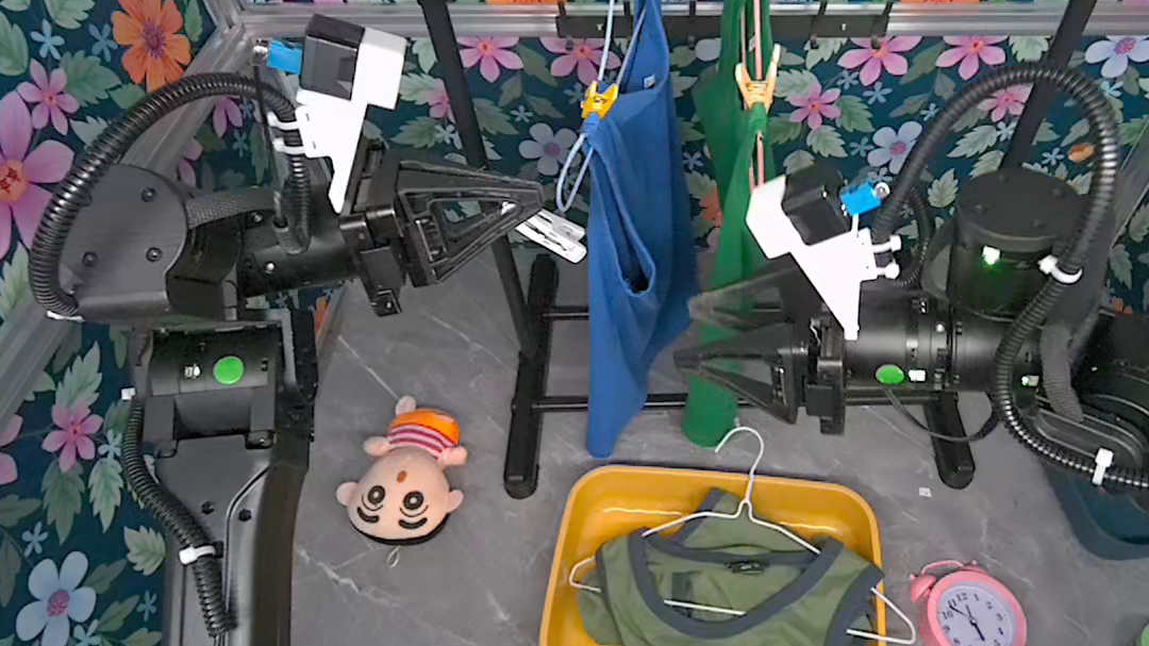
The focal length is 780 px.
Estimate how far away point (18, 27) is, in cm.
66.7
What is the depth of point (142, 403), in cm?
41.3
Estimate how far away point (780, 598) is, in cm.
79.9
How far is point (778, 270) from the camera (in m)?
0.468
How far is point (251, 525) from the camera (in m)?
0.404
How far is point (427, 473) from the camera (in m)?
0.909
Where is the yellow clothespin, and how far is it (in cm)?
(597, 100), 58.8 cm
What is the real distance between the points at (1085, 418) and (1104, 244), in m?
0.086
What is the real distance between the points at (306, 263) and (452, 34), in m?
0.347
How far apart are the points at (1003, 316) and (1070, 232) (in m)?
0.055
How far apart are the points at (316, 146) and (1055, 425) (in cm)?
41.0
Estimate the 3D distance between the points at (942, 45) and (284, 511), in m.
0.922
